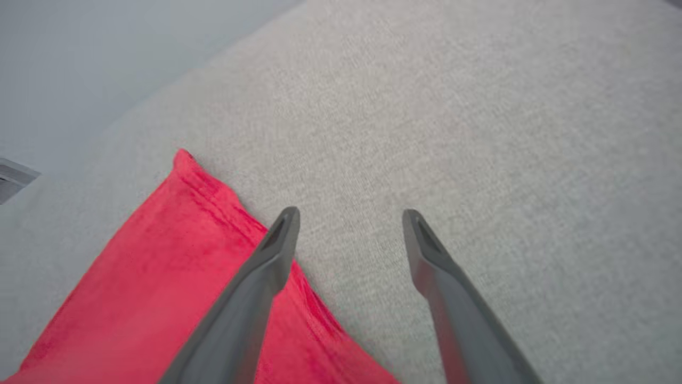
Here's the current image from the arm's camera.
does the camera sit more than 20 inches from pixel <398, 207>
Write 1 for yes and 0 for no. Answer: 0
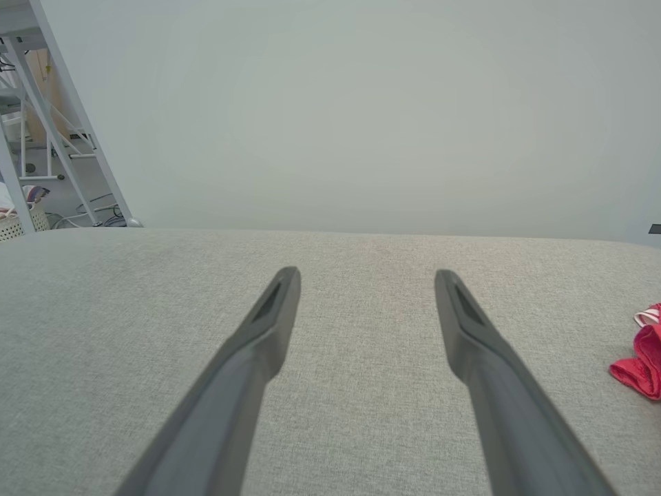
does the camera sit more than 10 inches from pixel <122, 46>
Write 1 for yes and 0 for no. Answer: 1
